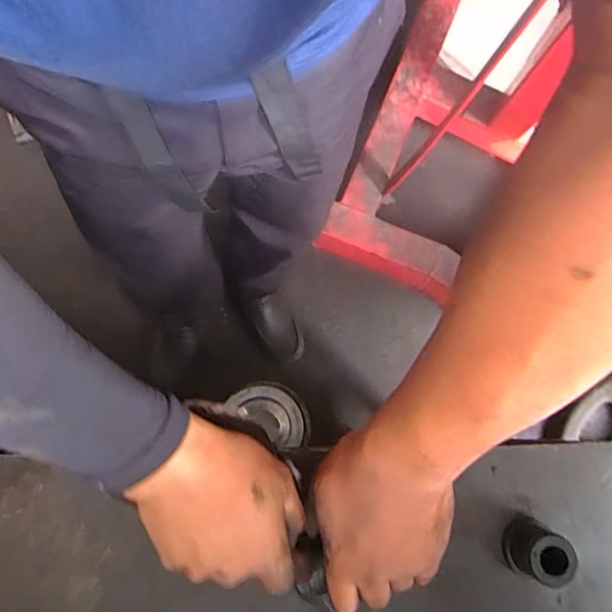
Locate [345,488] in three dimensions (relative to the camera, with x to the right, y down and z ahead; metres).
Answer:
(0.028, 0.128, 0.363)

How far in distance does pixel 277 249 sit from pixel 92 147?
479 mm

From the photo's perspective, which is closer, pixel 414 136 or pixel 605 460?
pixel 605 460

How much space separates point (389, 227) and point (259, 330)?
0.392 meters

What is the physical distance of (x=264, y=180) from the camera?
669 millimetres

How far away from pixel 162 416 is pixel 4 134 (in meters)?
1.583

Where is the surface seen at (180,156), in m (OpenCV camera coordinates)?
(-0.121, -0.145, 0.502)

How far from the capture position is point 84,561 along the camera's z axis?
1.424ft

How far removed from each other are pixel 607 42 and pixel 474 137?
3.910ft

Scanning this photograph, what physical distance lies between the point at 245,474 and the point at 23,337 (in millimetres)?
164

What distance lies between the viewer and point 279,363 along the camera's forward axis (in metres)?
1.236

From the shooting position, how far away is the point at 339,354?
1272mm

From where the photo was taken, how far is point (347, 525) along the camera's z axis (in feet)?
1.199

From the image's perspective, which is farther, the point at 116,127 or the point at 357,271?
the point at 357,271

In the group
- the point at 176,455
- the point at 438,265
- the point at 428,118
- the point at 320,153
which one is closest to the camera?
the point at 176,455

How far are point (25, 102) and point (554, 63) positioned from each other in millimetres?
914

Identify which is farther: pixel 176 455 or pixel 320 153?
pixel 320 153

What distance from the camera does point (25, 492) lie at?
445mm

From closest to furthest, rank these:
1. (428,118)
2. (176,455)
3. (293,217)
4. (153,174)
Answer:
1. (176,455)
2. (153,174)
3. (293,217)
4. (428,118)

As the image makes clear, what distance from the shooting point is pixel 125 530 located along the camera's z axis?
0.448 metres

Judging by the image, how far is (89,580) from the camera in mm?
431

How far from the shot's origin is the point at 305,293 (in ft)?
4.218

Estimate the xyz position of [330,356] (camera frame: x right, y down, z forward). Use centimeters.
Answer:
(6.0, 12.4, 126.9)
